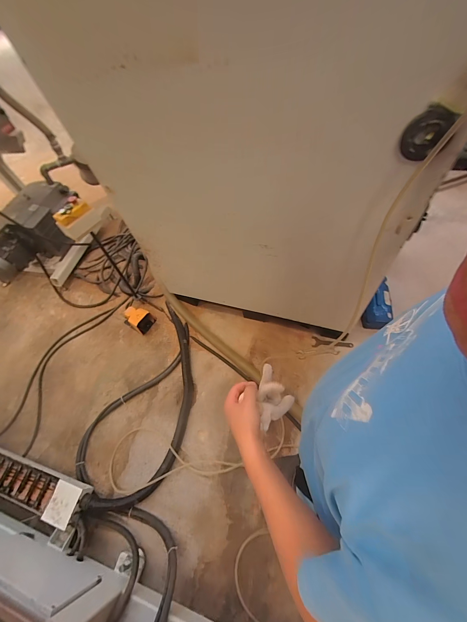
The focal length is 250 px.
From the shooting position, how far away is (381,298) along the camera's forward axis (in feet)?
4.87

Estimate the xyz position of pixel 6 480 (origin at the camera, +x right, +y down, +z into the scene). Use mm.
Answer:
(-1144, 856, 1276)

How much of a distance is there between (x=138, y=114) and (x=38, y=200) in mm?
1476

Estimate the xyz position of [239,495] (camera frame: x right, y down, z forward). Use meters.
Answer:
(0.030, 0.911, 1.249)

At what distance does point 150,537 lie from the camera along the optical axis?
1.21m

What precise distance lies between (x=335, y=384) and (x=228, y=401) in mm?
208

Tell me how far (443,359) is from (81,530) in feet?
5.25

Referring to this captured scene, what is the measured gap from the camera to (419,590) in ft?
0.47

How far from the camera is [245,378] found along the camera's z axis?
1.54 meters

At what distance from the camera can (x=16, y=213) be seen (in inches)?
65.97

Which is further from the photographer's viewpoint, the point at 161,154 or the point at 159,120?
the point at 161,154

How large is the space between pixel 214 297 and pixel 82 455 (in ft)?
3.78

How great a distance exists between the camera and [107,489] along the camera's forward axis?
4.332 feet

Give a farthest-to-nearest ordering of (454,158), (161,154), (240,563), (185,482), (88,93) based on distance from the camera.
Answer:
(185,482) > (240,563) > (161,154) > (88,93) > (454,158)

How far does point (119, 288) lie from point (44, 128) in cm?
107.7

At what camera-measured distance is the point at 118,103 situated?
2.473 ft

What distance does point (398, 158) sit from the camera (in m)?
0.63

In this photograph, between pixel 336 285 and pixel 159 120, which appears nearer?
pixel 159 120

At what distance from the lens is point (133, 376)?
5.278ft

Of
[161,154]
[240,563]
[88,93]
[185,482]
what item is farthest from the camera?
[185,482]

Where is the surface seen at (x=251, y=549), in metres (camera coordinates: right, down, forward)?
(0.078, 1.047, 1.108)

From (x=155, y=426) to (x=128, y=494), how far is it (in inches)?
13.00

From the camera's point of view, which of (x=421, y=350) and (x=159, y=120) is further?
(x=159, y=120)
